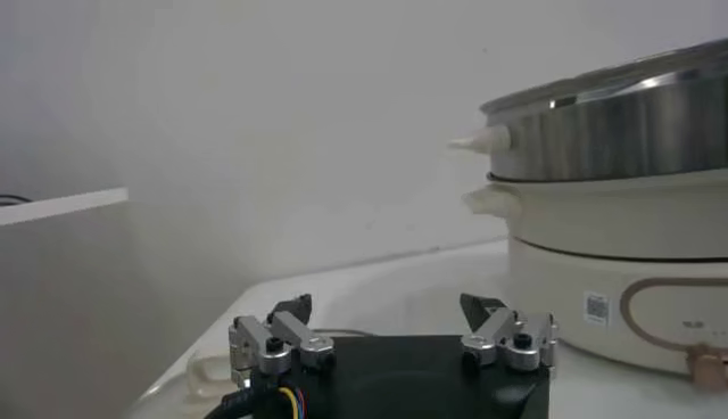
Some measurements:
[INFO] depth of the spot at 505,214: 34.1 centimetres.
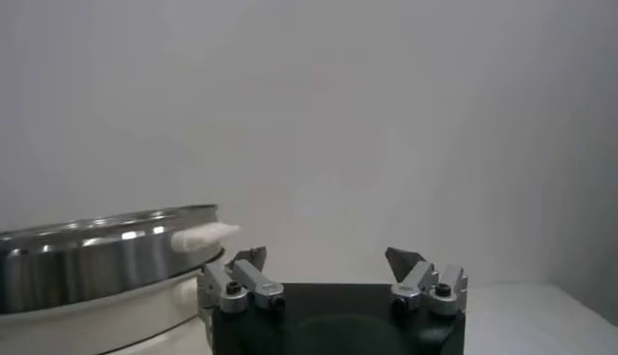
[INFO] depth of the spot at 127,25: 55.9 centimetres.
